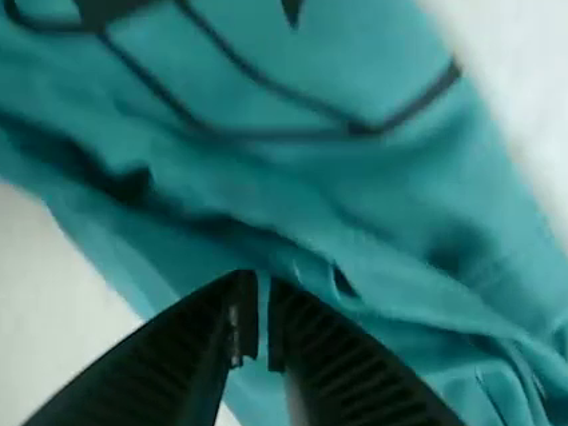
- Distance between the teal shirt at (290,152) and the spot at (99,279) please
- I get 73 mm.
- Of the two, the spot at (377,382) and the spot at (181,51), which one is farther back?
- It's the spot at (181,51).
- Compare the spot at (324,407) with the spot at (297,96): which one is closer to the camera?
- Should be the spot at (324,407).
- How far does the teal shirt at (290,152) lie from the point of view of this shot?
- Roughly 151 mm.
- Checking: how far is the spot at (563,213) from the spot at (377,382)?
- It's about 98 mm.
